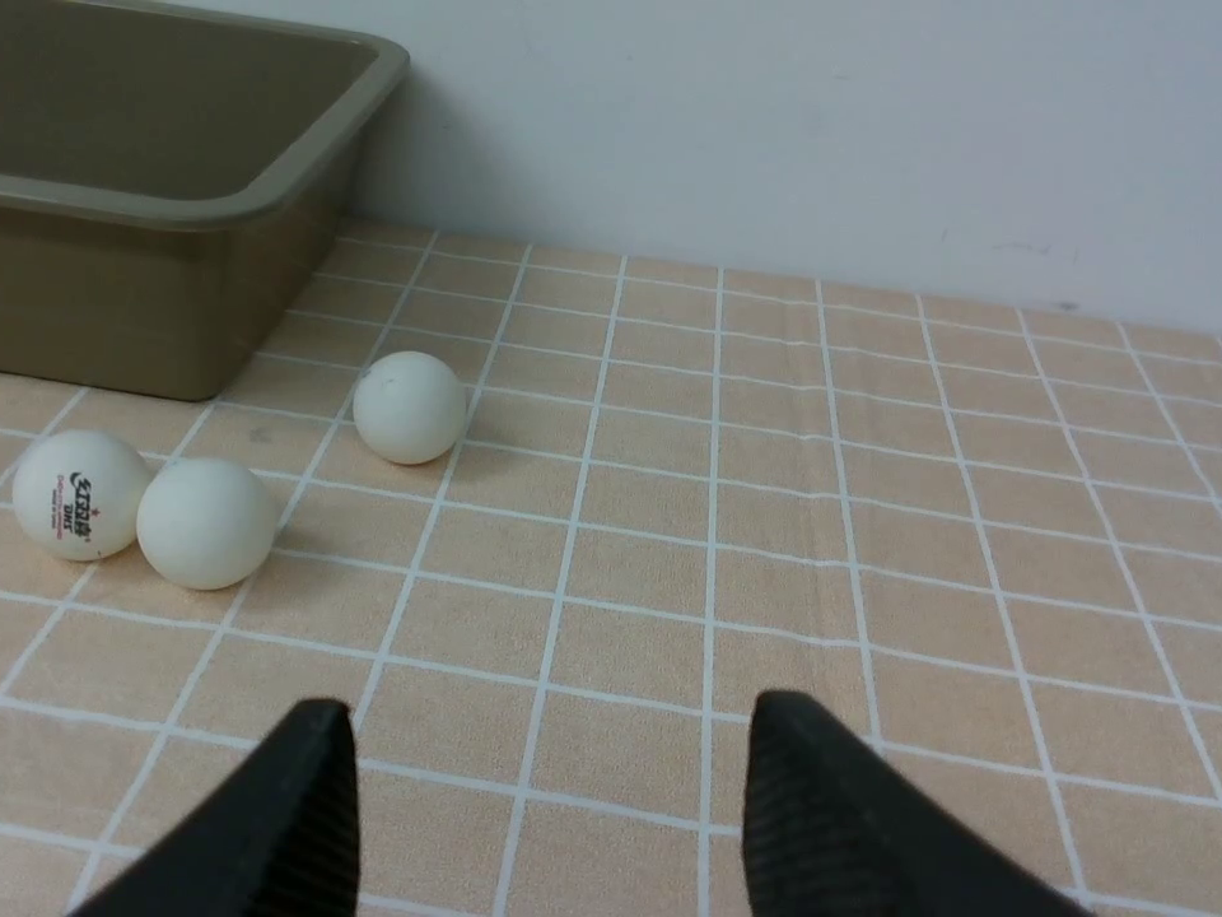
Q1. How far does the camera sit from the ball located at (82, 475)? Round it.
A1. 34 cm

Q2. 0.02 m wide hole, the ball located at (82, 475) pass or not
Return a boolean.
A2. False

